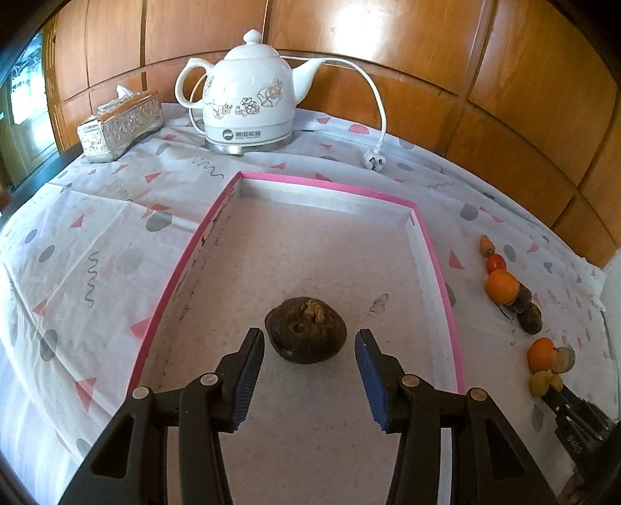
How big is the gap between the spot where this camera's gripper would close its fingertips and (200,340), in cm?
7.2

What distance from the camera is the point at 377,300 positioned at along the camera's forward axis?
178 millimetres

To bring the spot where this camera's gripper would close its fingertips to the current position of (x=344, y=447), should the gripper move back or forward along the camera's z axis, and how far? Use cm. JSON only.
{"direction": "back", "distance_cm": 2.0}

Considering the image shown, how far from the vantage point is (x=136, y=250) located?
0.181 meters

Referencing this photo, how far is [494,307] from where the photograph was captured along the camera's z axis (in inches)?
7.90

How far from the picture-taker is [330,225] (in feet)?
0.735

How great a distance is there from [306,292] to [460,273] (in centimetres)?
17.2

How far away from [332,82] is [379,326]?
1.405 ft

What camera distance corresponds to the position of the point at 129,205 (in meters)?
0.214

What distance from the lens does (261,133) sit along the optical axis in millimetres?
296

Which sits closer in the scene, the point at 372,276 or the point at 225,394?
the point at 225,394

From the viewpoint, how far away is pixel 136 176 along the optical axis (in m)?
0.264

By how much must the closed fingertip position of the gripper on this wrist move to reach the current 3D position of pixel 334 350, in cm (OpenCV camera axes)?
(1.5, 1.1, 0.1)

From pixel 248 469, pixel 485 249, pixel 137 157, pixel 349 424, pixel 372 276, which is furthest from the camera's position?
pixel 137 157

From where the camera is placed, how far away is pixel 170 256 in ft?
0.598

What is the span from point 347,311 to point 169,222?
7.37 inches

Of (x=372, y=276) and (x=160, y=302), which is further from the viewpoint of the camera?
(x=372, y=276)

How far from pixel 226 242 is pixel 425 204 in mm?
241

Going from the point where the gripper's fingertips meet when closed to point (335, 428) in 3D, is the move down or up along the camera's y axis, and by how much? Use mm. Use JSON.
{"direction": "down", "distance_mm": 58}

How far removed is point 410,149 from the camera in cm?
36.2

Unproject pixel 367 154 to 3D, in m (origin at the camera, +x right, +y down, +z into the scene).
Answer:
(0.087, -0.172, 0.314)

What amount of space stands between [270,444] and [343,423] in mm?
45

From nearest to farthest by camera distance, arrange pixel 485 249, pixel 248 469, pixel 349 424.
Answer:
pixel 248 469 → pixel 349 424 → pixel 485 249

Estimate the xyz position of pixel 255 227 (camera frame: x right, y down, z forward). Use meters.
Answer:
(-0.048, -0.039, 0.210)

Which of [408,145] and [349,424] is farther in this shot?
[408,145]

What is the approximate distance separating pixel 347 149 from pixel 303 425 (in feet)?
1.256

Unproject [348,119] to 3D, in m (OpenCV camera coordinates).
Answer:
(0.078, -0.292, 0.390)
